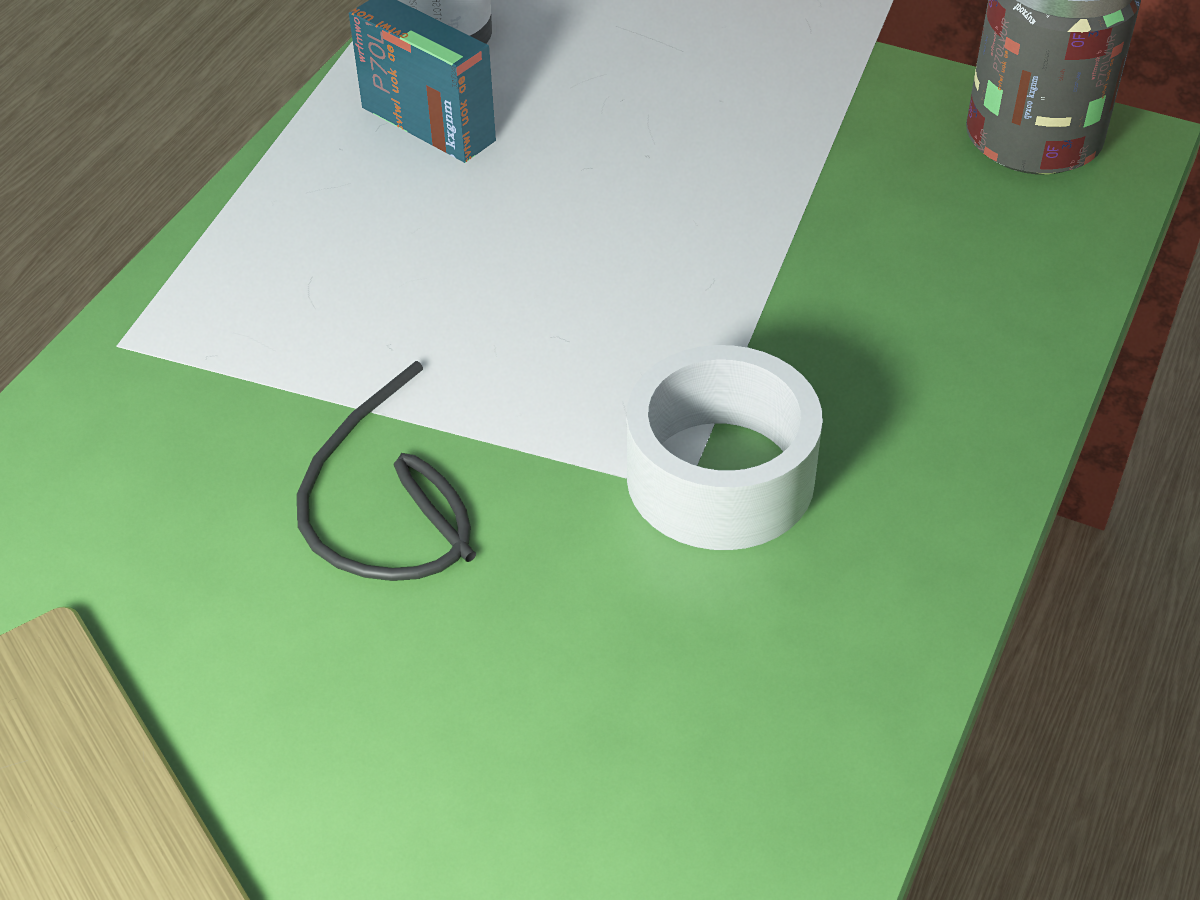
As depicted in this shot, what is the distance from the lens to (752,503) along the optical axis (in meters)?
0.824

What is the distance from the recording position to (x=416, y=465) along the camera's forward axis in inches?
34.72

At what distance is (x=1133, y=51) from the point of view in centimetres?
144.2

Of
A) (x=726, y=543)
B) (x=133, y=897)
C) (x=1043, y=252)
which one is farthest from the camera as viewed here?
(x=1043, y=252)

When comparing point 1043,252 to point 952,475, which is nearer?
point 952,475

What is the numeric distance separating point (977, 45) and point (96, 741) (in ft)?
3.445

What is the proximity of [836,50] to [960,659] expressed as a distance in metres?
0.492

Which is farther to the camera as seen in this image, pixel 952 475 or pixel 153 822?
pixel 952 475

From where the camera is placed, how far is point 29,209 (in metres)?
2.239

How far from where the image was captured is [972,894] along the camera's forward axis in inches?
61.60

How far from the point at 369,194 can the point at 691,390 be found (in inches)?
10.78

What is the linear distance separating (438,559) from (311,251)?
0.254m

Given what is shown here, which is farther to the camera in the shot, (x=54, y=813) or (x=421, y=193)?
(x=421, y=193)

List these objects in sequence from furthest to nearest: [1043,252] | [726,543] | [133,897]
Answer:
[1043,252] → [726,543] → [133,897]

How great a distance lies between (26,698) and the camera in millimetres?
781

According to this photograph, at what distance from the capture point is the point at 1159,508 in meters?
1.871

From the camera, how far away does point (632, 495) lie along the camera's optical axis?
868 millimetres

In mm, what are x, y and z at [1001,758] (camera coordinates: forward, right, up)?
(1661, 393, -302)

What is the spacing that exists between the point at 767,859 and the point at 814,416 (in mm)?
225

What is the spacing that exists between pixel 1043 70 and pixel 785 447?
0.941ft

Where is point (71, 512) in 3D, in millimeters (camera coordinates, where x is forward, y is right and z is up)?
(872, -271, -32)

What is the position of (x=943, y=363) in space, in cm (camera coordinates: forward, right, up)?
(93.6, 18.9, 4.8)

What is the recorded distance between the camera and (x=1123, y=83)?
1.467 m
